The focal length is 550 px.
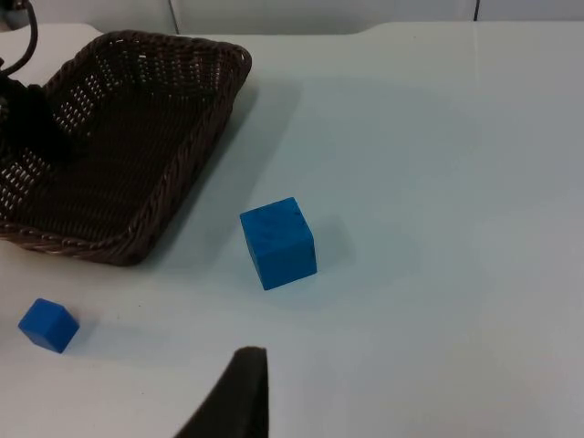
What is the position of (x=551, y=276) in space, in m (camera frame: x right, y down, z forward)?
(0.212, 0.034, 0.458)

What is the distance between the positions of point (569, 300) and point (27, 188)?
50.4 cm

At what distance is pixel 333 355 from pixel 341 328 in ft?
0.079

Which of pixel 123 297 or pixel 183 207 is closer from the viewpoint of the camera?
pixel 123 297

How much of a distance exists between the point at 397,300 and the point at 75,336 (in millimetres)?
267

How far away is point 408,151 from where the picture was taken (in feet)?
1.868

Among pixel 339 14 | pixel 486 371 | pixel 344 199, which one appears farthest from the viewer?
pixel 339 14

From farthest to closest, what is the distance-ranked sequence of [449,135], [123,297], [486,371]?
[449,135] > [123,297] > [486,371]

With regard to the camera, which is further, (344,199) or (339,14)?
(339,14)

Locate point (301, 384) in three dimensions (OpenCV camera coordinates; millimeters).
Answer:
(8, 112, 417)

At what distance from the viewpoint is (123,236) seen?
0.456 m

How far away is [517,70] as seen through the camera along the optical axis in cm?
63.8

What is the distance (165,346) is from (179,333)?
1.5cm

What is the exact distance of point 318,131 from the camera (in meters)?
0.602

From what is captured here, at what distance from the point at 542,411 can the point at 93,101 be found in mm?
533

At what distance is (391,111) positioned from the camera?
0.612 meters

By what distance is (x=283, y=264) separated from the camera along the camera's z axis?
45.5 cm

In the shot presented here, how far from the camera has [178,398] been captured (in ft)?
1.377

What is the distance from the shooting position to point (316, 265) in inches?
18.71

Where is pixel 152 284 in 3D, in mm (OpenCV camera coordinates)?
(-122, 44, 491)

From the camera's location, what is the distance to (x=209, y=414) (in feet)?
0.285

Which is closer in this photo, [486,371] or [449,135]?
[486,371]

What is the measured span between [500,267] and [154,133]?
1.242 feet
